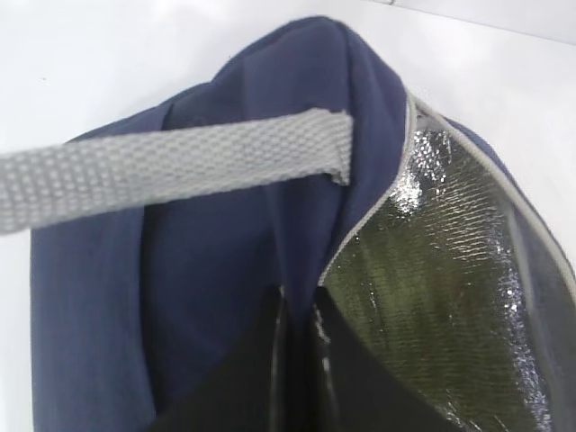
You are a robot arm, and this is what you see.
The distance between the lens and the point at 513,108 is 54.1 cm.
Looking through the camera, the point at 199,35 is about 39.3 cm away.
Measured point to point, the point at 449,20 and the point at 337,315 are 54.1 cm apart.
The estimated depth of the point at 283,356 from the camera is 8.6 cm.
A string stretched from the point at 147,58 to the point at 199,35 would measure 5.5 cm.
